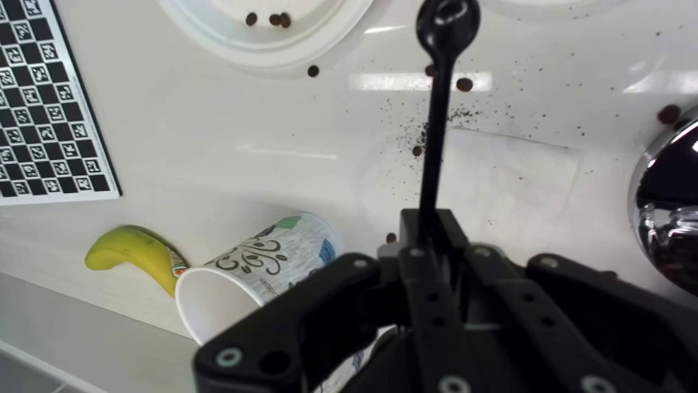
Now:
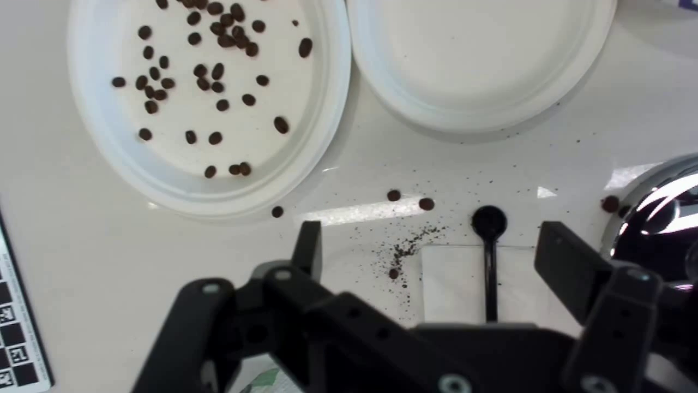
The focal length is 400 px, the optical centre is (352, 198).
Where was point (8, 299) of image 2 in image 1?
[80, 118]
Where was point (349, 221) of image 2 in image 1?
[382, 92]
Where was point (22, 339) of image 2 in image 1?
[94, 154]
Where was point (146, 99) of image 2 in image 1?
out of view
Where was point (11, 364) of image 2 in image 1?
[87, 173]
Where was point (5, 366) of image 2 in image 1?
[83, 173]
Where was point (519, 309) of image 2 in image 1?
[532, 206]
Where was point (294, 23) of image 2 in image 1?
out of view
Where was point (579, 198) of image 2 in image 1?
[635, 103]
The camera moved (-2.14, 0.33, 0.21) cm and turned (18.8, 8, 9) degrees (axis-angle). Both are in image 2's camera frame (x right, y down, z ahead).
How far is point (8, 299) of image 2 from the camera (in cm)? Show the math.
Match in image 1: (80, 118)
Lens distortion: small
With the camera's turn undone = (80, 118) rotated by (-18.8, -8, -9) degrees = (-13, 303)
Disparity in x = -13 - 8 = -21 px
Pixels from centre = -13 - 352 = -365 px
Depth = (focal length * move right - pixels from centre * move ahead) / disparity = (400 * (-2.14) - (-365) * 0.21) / (-21) = (-856 - (-76.65)) / (-21) = -779.35 / (-21) = 37.1 cm
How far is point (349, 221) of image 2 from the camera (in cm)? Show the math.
Match in image 1: (382, 92)
Lens distortion: small
With the camera's turn undone = (382, 92) rotated by (-18.8, -8, -9) degrees = (319, 226)
Disparity in x = 319 - 349 = -30 px
Pixels from centre = 319 - 352 = -33 px
Depth = (focal length * move right - pixels from centre * move ahead) / disparity = (400 * (-2.14) - (-33) * 0.21) / (-30) = (-856 - (-6.93)) / (-30) = -849.07 / (-30) = 28.3 cm
